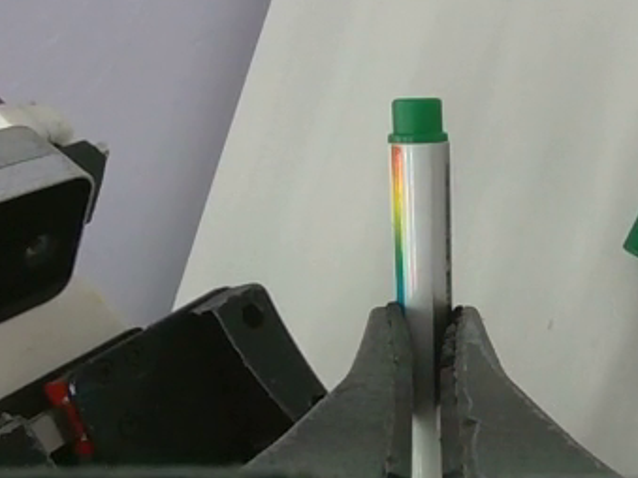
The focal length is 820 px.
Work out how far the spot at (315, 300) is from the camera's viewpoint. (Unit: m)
0.502
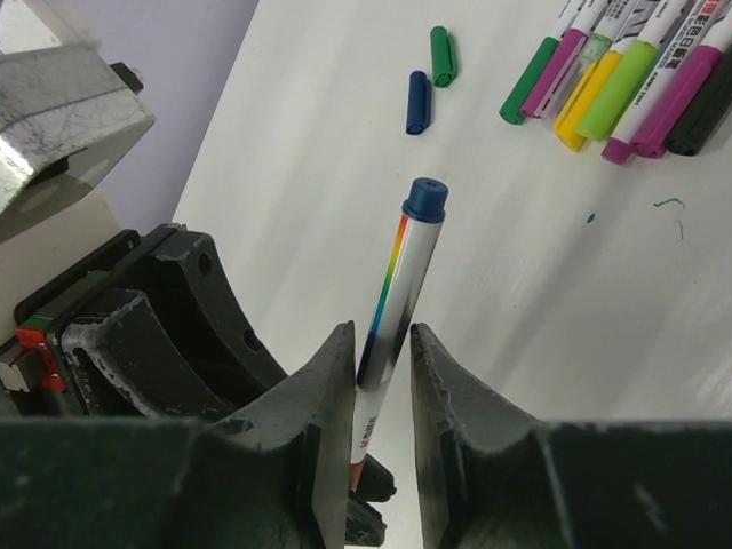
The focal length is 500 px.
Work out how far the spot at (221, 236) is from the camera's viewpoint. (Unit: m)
0.531
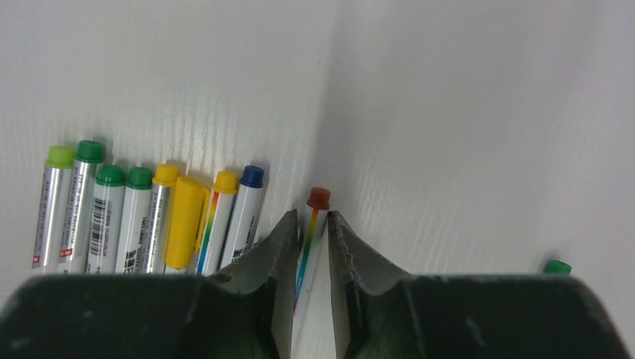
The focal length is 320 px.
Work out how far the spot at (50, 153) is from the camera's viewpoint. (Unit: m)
0.136
